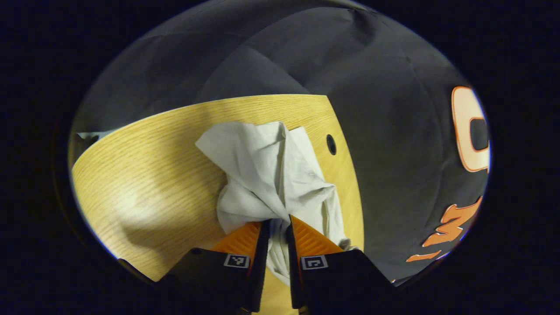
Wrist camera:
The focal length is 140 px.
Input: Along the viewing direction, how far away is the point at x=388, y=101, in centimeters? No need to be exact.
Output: ~27 cm.
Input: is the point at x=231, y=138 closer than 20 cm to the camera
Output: Yep.
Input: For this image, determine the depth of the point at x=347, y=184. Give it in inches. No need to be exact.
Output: ~16 in.
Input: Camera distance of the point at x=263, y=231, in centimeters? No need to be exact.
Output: ~10 cm.
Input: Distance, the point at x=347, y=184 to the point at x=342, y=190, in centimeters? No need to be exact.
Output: ~6 cm.
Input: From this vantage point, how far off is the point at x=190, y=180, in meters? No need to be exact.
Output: ~0.10 m.
